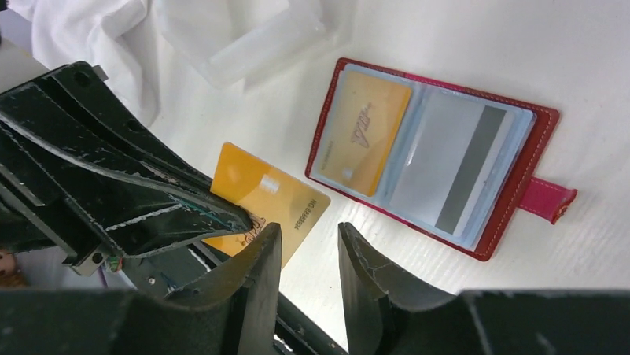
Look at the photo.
After rotating this photo by 360 degrees, is the yellow-orange card located at (275, 197) to the right or left of the yellow card located at (370, 97)?
left
Which side of the yellow card located at (370, 97), left or right in the camera view, faces away from the yellow-orange card located at (275, 197)?
right
Which is safer from a crop that removes the top part of the photo, the yellow card located at (370, 97) or the yellow-orange card located at (275, 197)?
the yellow-orange card
If your eyes travel up the frame, which of the yellow card located at (370, 97) or the yellow-orange card located at (275, 197) is the final one they meet?
the yellow card
